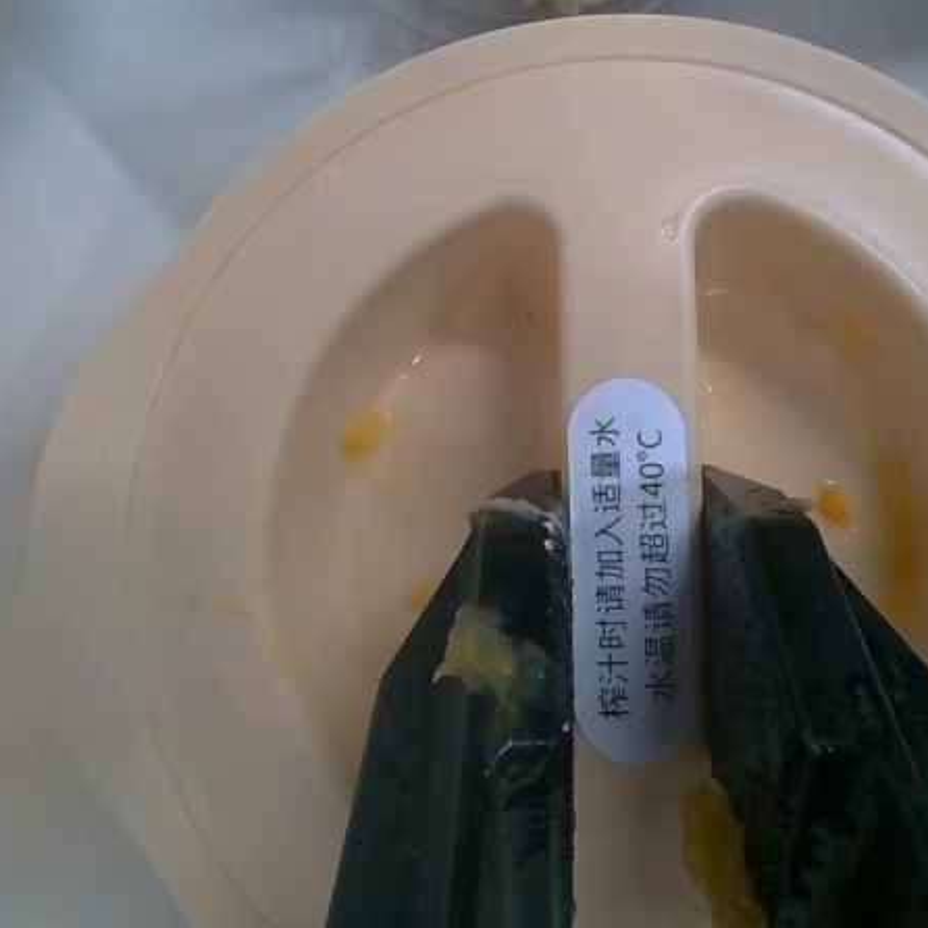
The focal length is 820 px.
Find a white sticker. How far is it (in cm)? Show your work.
Location: (631, 564)
Opposite edges: (625, 379), (640, 763)
Span in the image = sqrt((640 - 625)^2 + (763 - 379)^2) = 384 px
Real span ≈ 4.3 cm
Distance from the camera = focal length * real span / span in the image = 820 * 4.3 / 384 = 9.2 cm
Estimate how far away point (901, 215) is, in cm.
11.0
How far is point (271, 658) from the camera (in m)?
0.101
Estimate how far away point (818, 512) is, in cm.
11.5
